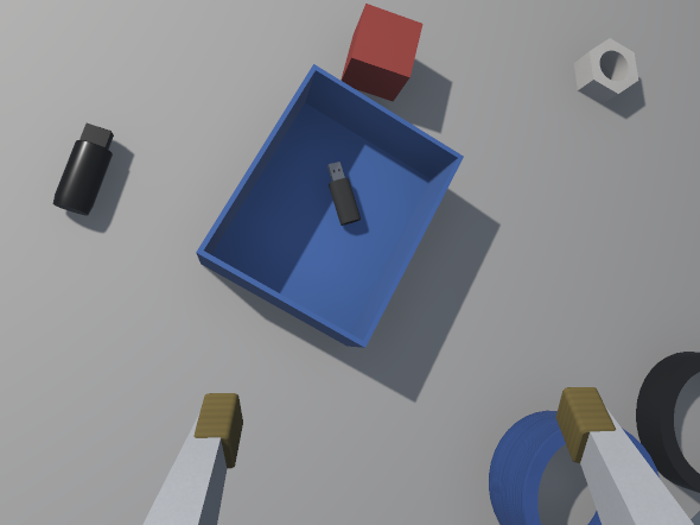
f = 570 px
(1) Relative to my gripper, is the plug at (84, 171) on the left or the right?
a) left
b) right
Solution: a
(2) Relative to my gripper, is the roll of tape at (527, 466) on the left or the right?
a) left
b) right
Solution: b
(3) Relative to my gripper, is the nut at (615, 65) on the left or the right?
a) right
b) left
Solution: a
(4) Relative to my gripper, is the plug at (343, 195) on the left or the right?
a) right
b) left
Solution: b
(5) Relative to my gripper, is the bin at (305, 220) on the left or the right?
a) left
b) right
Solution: a
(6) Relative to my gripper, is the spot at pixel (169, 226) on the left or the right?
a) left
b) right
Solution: a
